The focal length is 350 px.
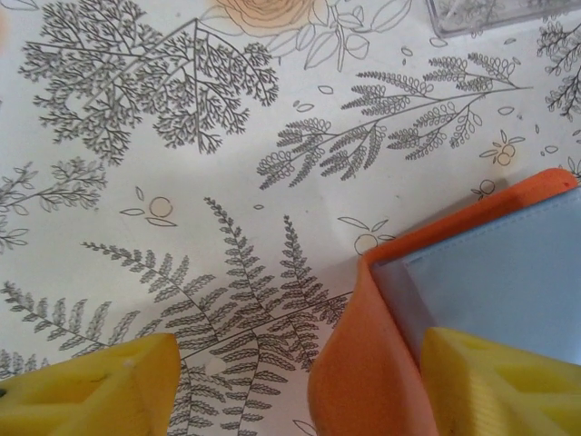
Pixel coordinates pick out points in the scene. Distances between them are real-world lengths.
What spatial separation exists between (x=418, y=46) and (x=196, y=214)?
10.3 centimetres

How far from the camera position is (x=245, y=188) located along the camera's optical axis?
12.5 cm

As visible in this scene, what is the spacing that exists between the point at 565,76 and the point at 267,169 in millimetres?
123

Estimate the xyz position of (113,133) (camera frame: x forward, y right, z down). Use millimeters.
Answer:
(121, -62, -29)

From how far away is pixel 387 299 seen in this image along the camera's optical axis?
0.118 metres

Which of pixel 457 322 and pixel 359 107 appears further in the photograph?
pixel 359 107

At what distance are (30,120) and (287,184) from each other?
90 mm

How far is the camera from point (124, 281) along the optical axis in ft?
0.394

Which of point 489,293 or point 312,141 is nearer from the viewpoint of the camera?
point 489,293

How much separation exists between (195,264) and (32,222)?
56 millimetres

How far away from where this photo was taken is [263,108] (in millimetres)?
126

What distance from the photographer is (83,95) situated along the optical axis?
0.120 m

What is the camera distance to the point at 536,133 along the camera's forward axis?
0.136 metres

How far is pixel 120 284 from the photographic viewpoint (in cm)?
12.0

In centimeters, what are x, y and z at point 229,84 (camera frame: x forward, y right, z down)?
(12.5, -2.3, -4.7)

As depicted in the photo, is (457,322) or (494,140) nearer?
(457,322)

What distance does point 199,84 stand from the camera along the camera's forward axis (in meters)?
0.124

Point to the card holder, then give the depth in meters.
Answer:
[490, 273], 0.106 meters
